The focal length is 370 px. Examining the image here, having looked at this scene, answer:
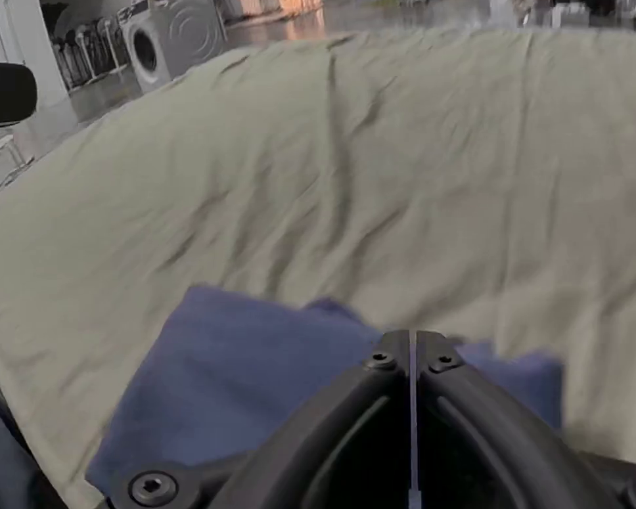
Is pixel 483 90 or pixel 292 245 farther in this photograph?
pixel 483 90

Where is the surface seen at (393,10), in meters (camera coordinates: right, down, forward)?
(0.862, -3.184, 4.106)

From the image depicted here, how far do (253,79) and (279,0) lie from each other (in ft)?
23.840

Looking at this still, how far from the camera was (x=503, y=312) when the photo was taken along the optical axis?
21.3cm

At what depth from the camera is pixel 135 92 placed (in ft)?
12.448

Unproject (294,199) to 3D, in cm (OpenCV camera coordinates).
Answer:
(-2.4, -5.3, 36.7)

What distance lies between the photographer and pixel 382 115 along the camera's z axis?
465 millimetres

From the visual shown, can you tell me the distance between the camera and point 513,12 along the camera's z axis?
301.0 centimetres

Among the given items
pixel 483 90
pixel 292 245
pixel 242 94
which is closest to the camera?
pixel 292 245

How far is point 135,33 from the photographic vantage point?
227.0cm

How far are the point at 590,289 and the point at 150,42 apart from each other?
2883 mm

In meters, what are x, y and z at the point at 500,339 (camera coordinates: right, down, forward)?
(0.104, 0.054, 0.201)

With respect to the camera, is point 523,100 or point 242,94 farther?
point 242,94

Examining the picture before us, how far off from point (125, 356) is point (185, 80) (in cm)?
96.2

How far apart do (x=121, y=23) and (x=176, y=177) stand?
276.2cm

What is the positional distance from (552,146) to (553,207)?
0.105m

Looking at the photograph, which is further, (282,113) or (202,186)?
(282,113)

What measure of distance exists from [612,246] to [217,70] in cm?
105.9

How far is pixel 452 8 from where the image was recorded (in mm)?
3607

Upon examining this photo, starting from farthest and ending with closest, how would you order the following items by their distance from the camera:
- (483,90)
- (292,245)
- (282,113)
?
(282,113)
(483,90)
(292,245)

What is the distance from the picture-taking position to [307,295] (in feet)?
0.892

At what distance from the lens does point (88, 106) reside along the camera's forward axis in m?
4.927

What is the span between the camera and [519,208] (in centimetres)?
27.1
